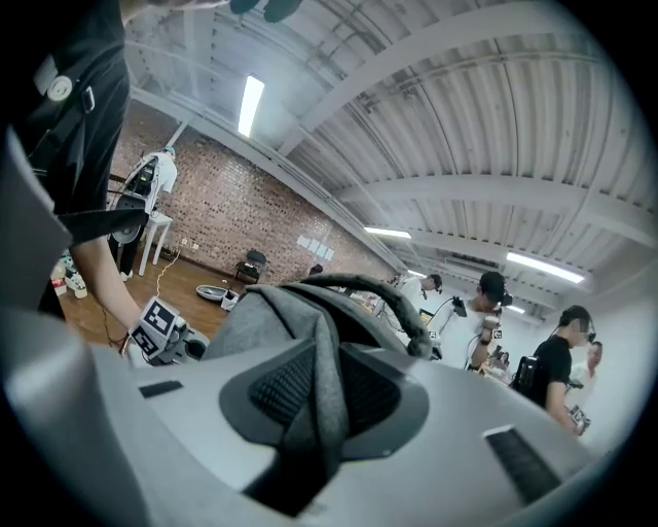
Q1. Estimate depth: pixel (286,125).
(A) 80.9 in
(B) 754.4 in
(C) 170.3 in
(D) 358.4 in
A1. A

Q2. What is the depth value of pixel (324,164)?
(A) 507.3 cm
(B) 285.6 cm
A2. B

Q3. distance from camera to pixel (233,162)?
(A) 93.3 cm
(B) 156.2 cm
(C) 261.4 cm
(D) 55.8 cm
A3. C

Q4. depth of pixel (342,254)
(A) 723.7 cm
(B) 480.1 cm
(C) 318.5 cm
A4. B

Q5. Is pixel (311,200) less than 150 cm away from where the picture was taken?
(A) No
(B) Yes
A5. A

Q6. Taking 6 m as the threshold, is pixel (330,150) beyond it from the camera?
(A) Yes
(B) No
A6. B

